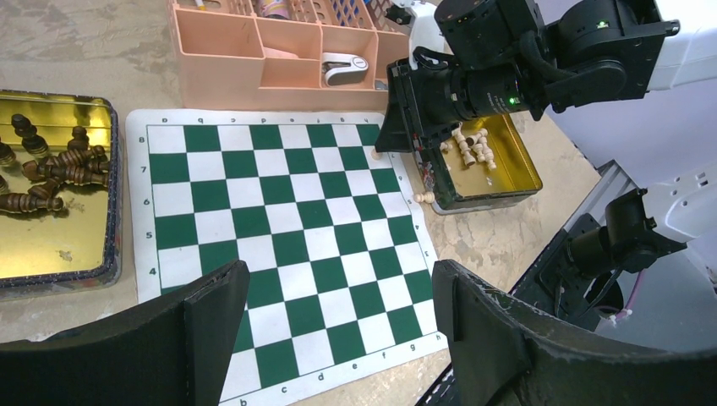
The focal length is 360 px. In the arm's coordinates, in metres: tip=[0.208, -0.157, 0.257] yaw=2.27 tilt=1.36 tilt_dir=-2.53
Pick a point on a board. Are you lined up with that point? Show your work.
Board: at (262, 188)
Going straight down, the gripper lands at: (262, 348)
Error right in the image ≈ -0.023 m
Error up in the image ≈ 0.173 m
Image right, in the arm's axes = (cos(yaw), sin(yaw)) = (cos(2.27), sin(2.27)) = (-0.644, 0.765)
Image up, in the arm's axes = (-sin(yaw), cos(yaw)) = (-0.765, -0.644)
Move = error right × image right + error up × image up = -0.023 × (-0.644, 0.765) + 0.173 × (-0.765, -0.644) = (-0.118, -0.129) m
Goal = tip + move = (0.208, -0.157) + (-0.118, -0.129) = (0.090, -0.286) m
Distance to move = √((-0.118)² + (-0.129)²) = 0.175 m
Lined up (within 0.02 m)? 0.175 ≥ 0.02, so no
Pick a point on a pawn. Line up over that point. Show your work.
Pawn: at (35, 147)
Going straight down, the gripper lands at: (262, 348)
Error right in the image ≈ -0.233 m
Error up in the image ≈ 0.163 m
Image right, in the arm's axes = (cos(yaw), sin(yaw)) = (cos(2.27), sin(2.27)) = (-0.644, 0.765)
Image up, in the arm's axes = (-sin(yaw), cos(yaw)) = (-0.765, -0.644)
Move = error right × image right + error up × image up = -0.233 × (-0.644, 0.765) + 0.163 × (-0.765, -0.644) = (0.025, -0.283) m
Goal = tip + move = (0.208, -0.157) + (0.025, -0.283) = (0.233, -0.440) m
Distance to move = √(0.025² + (-0.283)²) = 0.284 m
Lined up to begin with (within 0.02 m)? 0.284 ≥ 0.02, so no
